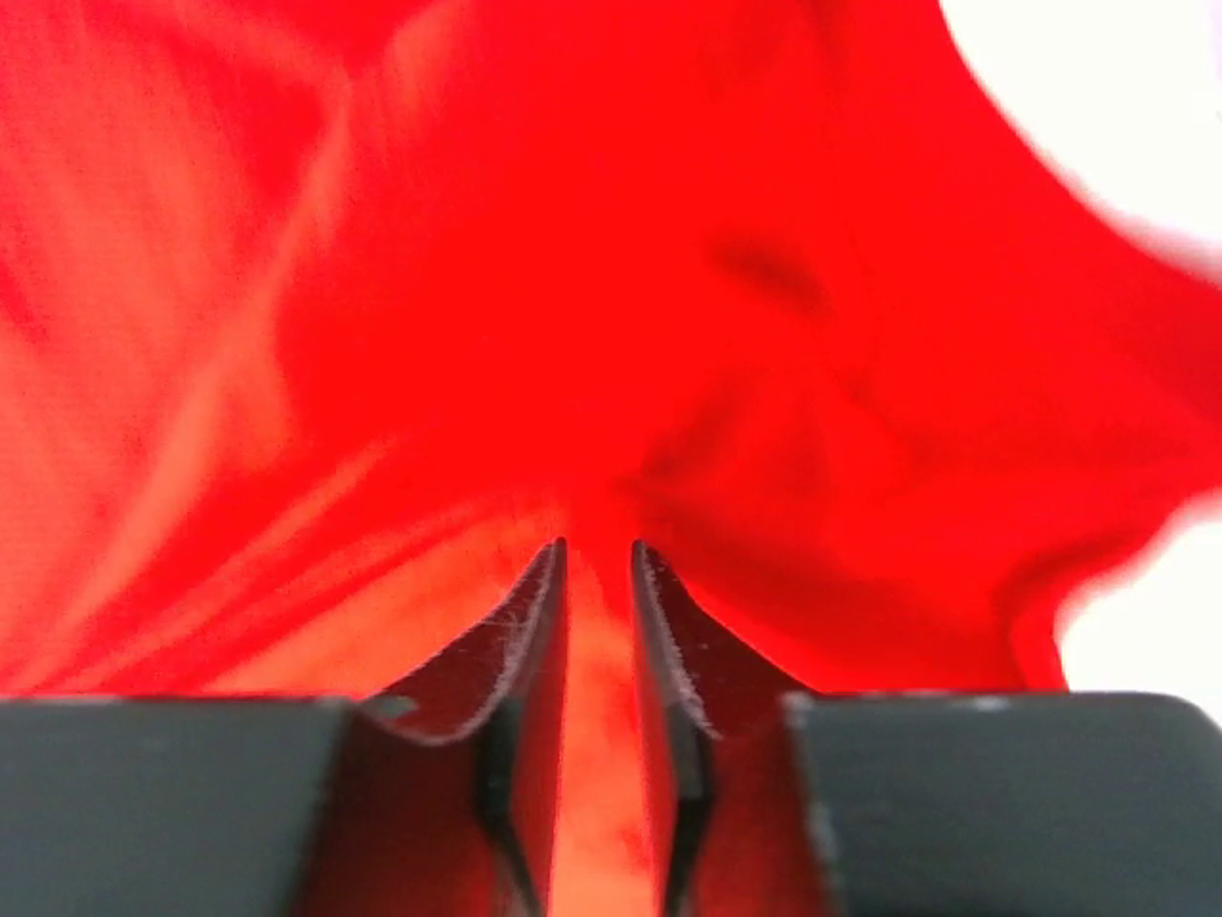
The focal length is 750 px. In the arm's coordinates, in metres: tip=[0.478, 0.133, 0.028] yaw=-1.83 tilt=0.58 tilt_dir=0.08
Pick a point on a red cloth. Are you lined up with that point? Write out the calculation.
Red cloth: pixel (392, 295)
Going straight down, the gripper lands at: (610, 539)
Error right in the image ≈ -0.042 m
Error up in the image ≈ 0.051 m
Image right, in the arm's axes = (cos(yaw), sin(yaw)) = (cos(-1.83), sin(-1.83)) = (-0.256, -0.967)
Image up, in the arm's axes = (-sin(yaw), cos(yaw)) = (0.967, -0.256)
Move = error right × image right + error up × image up = -0.042 × (-0.256, -0.967) + 0.051 × (0.967, -0.256) = (0.060, 0.028) m
New position = tip + move = (0.478, 0.133) + (0.060, 0.028) = (0.538, 0.161) m
Distance to move = √(0.060² + 0.028²) = 0.066 m
Lined up (within 0.02 m)? 0.066 ≥ 0.02, so no
